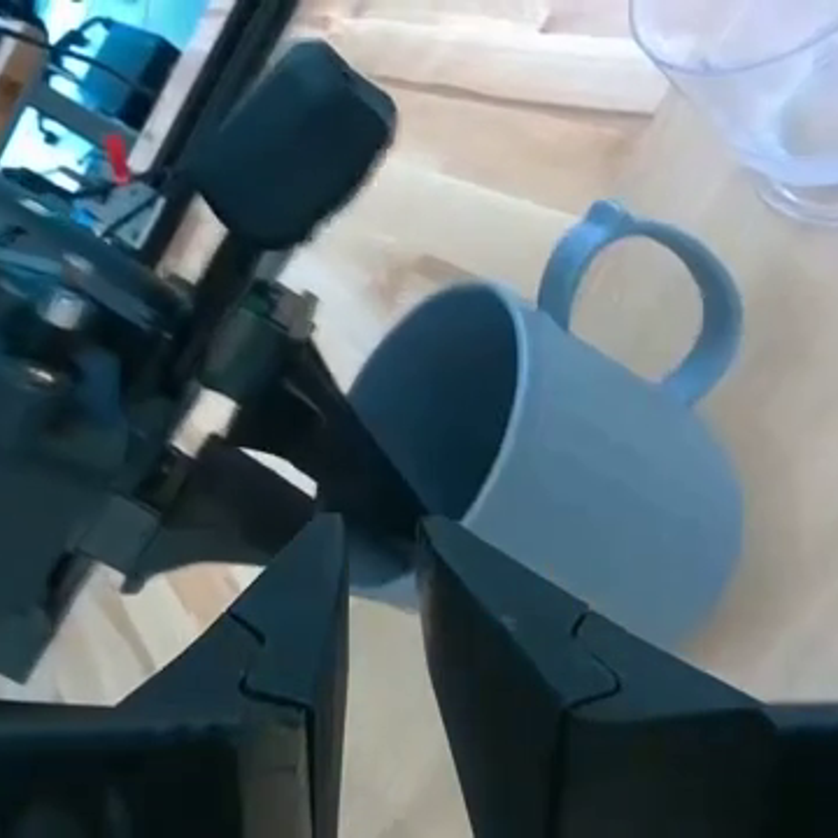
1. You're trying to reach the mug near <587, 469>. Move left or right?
Right.
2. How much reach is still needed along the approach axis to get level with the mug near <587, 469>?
6.1 cm.
